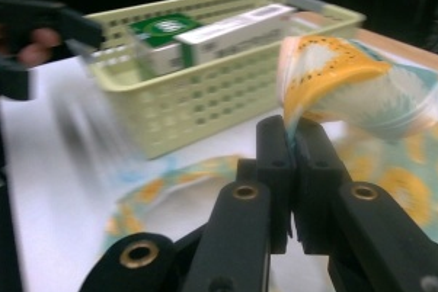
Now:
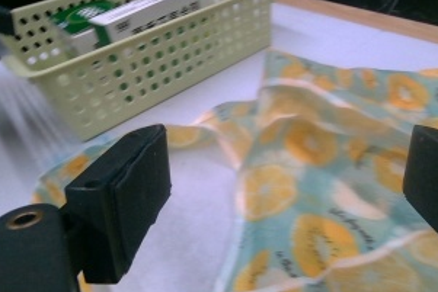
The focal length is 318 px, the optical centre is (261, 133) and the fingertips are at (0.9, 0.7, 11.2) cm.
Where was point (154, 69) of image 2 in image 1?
[232, 93]
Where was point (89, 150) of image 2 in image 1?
[166, 174]
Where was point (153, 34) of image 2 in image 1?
[240, 59]
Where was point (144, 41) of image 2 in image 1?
[230, 65]
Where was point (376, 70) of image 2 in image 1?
out of view
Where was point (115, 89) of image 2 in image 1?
[190, 110]
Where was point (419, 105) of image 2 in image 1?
out of view
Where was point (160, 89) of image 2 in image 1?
[232, 114]
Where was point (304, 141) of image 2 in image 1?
[396, 192]
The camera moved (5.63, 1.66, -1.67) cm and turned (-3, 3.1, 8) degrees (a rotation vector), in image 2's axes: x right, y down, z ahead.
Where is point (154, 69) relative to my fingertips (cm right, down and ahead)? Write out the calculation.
Same point in image 1: (232, 93)
Lens distortion: small
Without the rotation = (232, 93) rotated by (3, -3.1, -8) degrees = (208, 81)
Disparity in x = 208 − 154 = 54 px
Pixels from centre = 208 − 261 = -53 px
Depth = (focal length × move right − pixels from centre × move ahead) / disparity = (318 × 5.63 − (-53) × (-1.67)) / 54 = (1790.34 − 88.51) / 54 = 1701.83 / 54 = 31.5 cm
Right of the camera ≈ -10.6 cm
Down from the camera ≈ -6.5 cm
Offset = (right, down, depth) − fingertips = (-10.6, -6.5, 31.5) − (0.9, 0.7, 11.2) = (-11.5, -7.2, 20.3) cm
Would the fingertips close on that exact spot? no
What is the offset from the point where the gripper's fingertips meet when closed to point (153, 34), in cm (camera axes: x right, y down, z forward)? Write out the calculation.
Same point in image 1: (240, 59)
Lens distortion: small
Without the rotation = (240, 59) rotated by (3, -3.1, -8) degrees = (211, 46)
Disparity in x = 211 − 153 = 58 px
Pixels from centre = 211 − 261 = -50 px
Depth = (focal length × move right − pixels from centre × move ahead) / disparity = (318 × 5.63 − (-50) × (-1.67)) / 58 = (1790.34 − 83.5) / 58 = 1706.84 / 58 = 29.4 cm
Right of the camera = (x − centre x) × depth / focal length = (153 − 261) × 29.4 / 318 = -10.0 cm
Down from the camera = (y − centre y) × depth / focal length = (34 − 133) × 29.4 / 318 = -9.2 cm
Offset = (right, down, depth) − fingertips = (-10.0, -9.2, 29.4) − (0.9, 0.7, 11.2) = (-10.9, -9.9, 18.2) cm
Would the fingertips close on that exact spot? no
